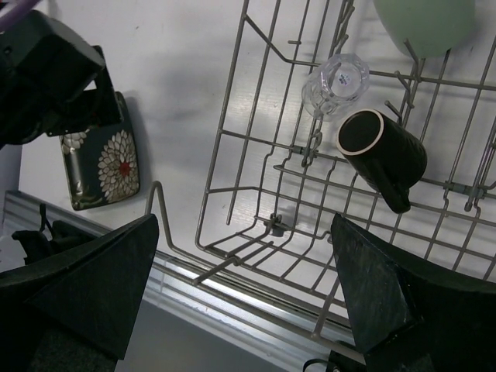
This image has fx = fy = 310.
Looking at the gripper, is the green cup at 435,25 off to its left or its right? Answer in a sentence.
Relative to my fingers, the green cup at 435,25 is on my right.
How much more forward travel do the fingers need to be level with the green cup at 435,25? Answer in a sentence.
Measured along the approach axis, the fingertips are short of the green cup at 435,25 by 20.8 centimetres.
